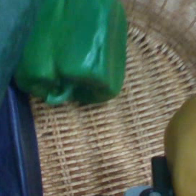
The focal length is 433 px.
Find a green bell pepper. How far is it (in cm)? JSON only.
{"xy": [73, 37], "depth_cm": 27.1}
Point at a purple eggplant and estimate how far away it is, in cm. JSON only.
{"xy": [12, 195], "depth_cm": 28.4}
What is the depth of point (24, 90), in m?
0.29
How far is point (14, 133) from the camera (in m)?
0.29
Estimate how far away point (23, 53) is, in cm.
27.2
